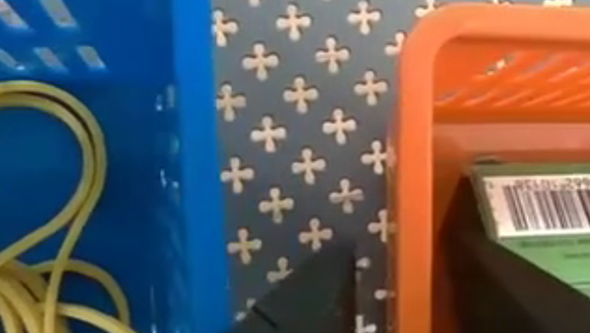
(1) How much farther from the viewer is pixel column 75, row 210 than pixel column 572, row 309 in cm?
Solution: Just about 5.9 centimetres.
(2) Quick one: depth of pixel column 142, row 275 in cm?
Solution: 13.9 centimetres from the camera.
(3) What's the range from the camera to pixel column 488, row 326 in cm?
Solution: Pixel column 488, row 326 sits about 8.7 centimetres away.
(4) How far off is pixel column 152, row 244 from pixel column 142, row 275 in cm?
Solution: It comes to 0.7 centimetres.
